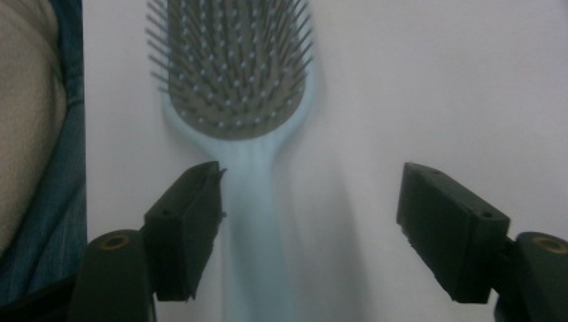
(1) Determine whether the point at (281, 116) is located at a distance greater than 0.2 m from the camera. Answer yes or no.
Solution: No.
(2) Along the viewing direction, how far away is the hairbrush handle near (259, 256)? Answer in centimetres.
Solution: 13.4
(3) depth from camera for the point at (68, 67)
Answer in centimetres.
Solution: 22.9
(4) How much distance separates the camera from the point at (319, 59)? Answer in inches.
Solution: 6.3
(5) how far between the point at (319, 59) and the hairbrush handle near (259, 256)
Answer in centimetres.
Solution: 10.7
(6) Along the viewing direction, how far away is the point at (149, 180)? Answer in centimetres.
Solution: 14.4
